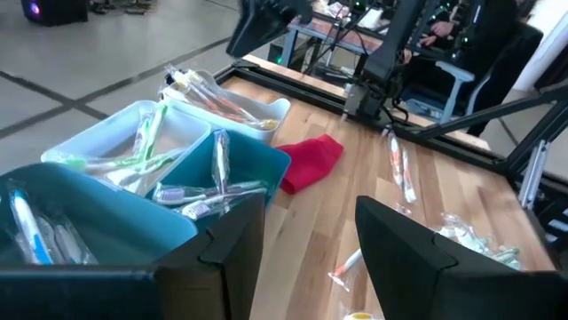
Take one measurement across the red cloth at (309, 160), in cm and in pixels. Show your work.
Actual size ≈ 8.1 cm
Edge pixels: (304, 140), (315, 182)
Size in pixels = √((315 − 304)² + (182 − 140)²) = 43 px
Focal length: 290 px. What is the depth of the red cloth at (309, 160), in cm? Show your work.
Distance = focal length × actual size ÷ size in pixels = 290 × 8.1 ÷ 43 = 54.6 cm
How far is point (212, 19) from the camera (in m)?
4.104
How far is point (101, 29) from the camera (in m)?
2.915
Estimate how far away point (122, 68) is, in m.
2.420
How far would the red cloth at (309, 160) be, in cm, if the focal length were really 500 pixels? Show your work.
Distance = focal length × actual size ÷ size in pixels = 500 × 8.1 ÷ 43 = 94.2 cm
